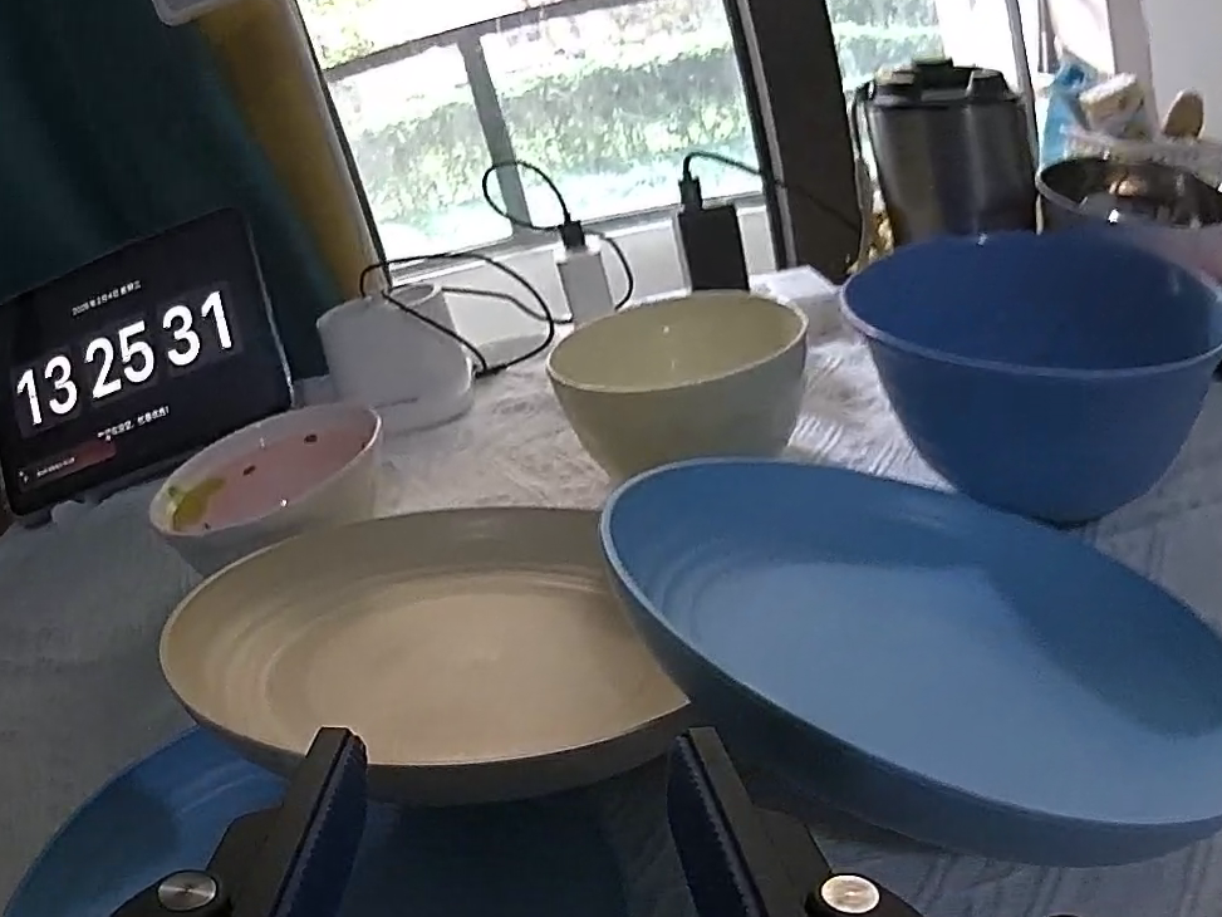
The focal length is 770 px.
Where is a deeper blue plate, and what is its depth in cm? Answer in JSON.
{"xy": [941, 663], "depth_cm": 18.7}
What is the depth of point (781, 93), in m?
0.514
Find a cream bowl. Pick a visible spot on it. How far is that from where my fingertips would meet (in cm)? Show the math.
Where the fingertips would meet: at (522, 753), depth ≈ 12.9 cm
Cream bowl: at (677, 387), depth ≈ 28.2 cm
Ahead = object depth − fingertip depth = 28.2 − 12.9 = 15.3 cm
Right of the fingertips ≈ 6.0 cm
Down from the fingertips ≈ -9.4 cm
Straight-line distance = √(ahead² + right² + down²) = √(15.3² + 6.0² + (-9.4)²) = 18.9 cm
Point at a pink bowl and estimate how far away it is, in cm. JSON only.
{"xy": [275, 475], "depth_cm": 39.6}
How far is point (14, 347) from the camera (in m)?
0.497
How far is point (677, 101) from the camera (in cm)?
171.8
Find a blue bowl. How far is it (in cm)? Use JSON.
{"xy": [1041, 374], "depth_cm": 18.6}
